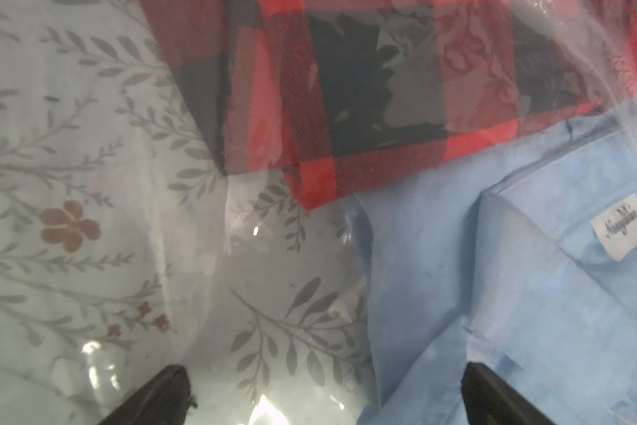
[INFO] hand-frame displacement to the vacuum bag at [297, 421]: Left by 0.01 metres / down by 0.02 metres / back by 0.00 metres.
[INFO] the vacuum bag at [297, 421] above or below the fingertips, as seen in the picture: Below.
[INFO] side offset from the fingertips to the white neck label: Right by 0.13 metres.
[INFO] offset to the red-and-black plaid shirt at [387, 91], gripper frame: Right by 0.02 metres / up by 0.08 metres / forward by 0.05 metres.
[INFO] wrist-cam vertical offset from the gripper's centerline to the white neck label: Up by 0.02 metres.
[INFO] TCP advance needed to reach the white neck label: 0.05 metres.
